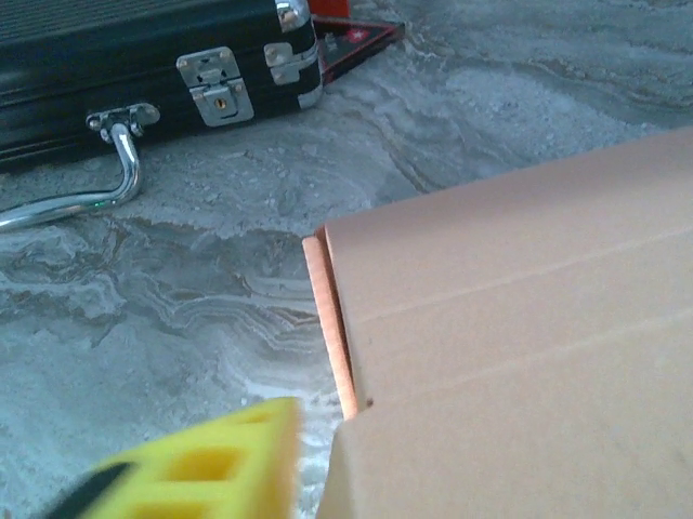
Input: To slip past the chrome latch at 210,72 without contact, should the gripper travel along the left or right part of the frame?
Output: Right.
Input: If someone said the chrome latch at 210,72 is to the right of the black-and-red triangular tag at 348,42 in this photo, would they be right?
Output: No.
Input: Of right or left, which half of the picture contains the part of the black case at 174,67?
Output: Left.
